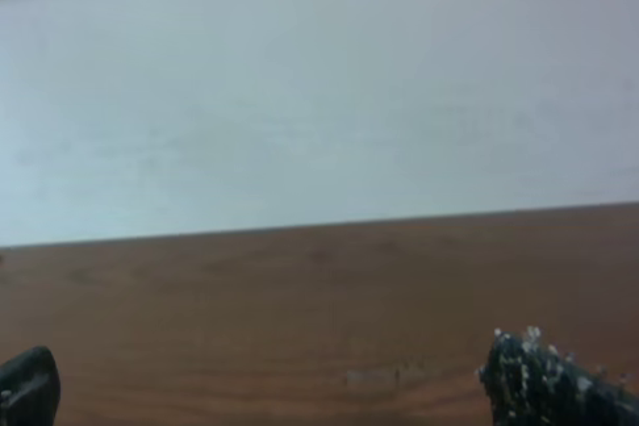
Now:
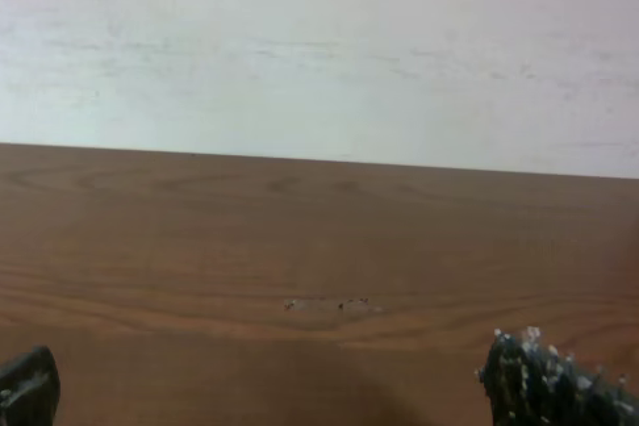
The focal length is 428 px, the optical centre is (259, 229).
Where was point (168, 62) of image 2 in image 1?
[206, 152]
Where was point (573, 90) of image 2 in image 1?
[609, 121]
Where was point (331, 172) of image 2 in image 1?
[373, 233]
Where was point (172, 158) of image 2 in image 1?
[218, 238]
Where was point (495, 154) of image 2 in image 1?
[538, 194]
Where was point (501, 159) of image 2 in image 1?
[546, 198]
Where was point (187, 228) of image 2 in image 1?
[238, 306]
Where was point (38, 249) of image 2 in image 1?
[103, 342]
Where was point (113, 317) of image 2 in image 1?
[176, 405]
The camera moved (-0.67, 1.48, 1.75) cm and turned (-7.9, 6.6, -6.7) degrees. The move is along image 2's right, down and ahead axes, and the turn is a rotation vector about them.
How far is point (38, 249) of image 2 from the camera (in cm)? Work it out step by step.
In image 1: (103, 342)
Lens distortion: small
Corrected for the turn = (103, 342) rotated by (7.9, -6.6, 6.7) degrees = (40, 263)
Disparity in y = 263 - 249 = 14 px
Pixels from centre = 263 - 229 = 34 px
Depth = (focal length × move down - pixels from centre × move ahead) / disparity = (428 × 1.48 - 34 × 1.75) / 14 = (633.44 - 59.5) / 14 = 573.94 / 14 = 41.0 cm
